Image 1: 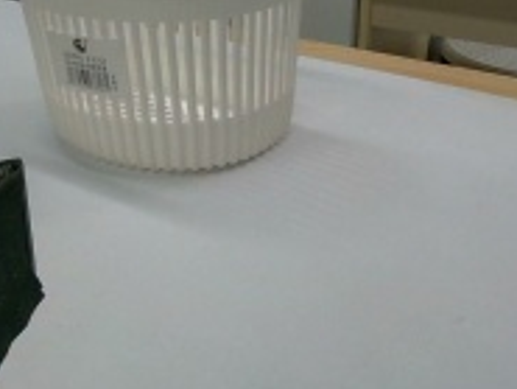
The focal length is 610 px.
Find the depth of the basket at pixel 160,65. 28.1cm.
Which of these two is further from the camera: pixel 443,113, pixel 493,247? Pixel 443,113.
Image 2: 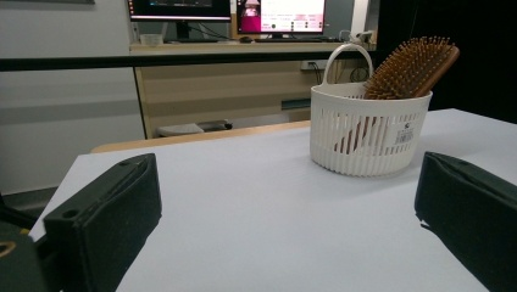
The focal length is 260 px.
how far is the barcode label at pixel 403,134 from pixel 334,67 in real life 145.9cm.
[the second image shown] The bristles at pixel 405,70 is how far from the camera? 36.4cm.
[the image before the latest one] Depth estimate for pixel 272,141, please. 33.5cm.
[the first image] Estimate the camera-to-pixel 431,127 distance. 36.5cm.
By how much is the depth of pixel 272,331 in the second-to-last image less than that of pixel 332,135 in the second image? 11.2cm.
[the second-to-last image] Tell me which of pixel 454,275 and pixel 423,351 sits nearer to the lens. Pixel 423,351.
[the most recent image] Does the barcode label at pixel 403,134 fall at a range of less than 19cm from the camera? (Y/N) N.
